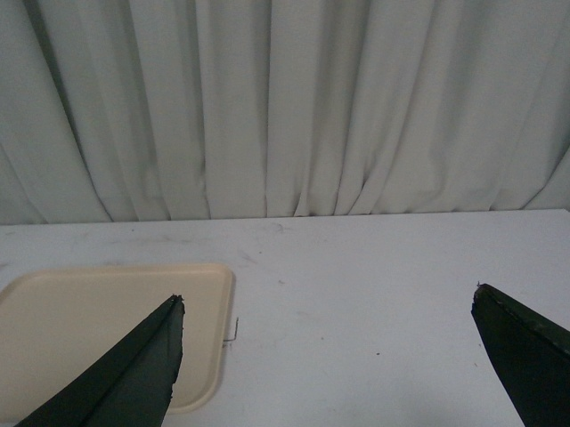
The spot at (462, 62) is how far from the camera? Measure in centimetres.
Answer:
49.8 cm
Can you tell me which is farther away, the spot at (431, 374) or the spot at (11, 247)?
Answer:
the spot at (11, 247)
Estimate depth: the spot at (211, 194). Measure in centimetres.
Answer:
60.6 cm
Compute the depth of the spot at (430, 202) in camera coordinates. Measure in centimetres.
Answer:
63.9 cm
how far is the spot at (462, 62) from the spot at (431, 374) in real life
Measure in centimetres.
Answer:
41.8 cm
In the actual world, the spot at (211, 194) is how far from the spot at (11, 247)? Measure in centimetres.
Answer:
34.1 cm
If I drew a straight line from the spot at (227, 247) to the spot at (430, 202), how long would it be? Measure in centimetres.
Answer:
36.9 cm
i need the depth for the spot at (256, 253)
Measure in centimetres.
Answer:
55.7 cm
